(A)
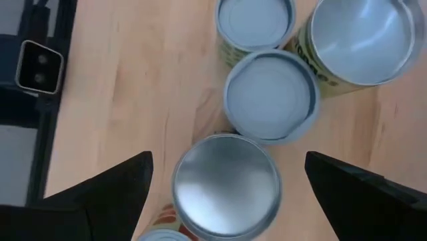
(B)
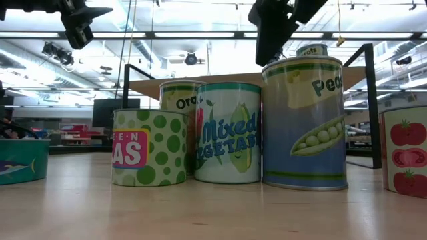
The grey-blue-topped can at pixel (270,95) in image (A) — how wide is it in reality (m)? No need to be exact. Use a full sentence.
The grey-blue-topped can at pixel (270,95) in image (A) has a width of 0.06 m.
